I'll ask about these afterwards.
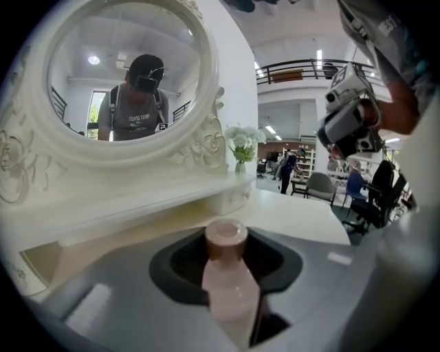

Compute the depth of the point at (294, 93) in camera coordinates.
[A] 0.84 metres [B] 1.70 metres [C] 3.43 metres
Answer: [B] 1.70 metres
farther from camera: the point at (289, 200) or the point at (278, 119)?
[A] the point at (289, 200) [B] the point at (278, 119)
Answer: [B] the point at (278, 119)
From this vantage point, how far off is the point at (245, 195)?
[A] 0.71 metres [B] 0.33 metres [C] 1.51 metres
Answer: [B] 0.33 metres
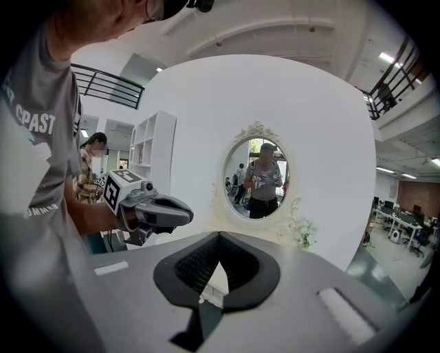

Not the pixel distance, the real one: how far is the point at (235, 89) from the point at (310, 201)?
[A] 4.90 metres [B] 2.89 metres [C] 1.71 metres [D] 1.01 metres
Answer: [D] 1.01 metres
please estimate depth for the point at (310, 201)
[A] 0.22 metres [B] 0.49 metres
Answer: [B] 0.49 metres
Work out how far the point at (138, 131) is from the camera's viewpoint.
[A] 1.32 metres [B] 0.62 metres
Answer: [A] 1.32 metres
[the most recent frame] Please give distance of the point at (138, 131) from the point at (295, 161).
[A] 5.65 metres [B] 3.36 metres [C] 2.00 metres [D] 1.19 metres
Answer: [C] 2.00 metres
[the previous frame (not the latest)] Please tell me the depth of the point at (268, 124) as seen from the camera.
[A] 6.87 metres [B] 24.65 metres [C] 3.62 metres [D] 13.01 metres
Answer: [C] 3.62 metres
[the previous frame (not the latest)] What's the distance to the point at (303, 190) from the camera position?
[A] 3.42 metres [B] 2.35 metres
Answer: [B] 2.35 metres
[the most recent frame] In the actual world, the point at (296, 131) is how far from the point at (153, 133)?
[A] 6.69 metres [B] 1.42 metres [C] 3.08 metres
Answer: [B] 1.42 metres
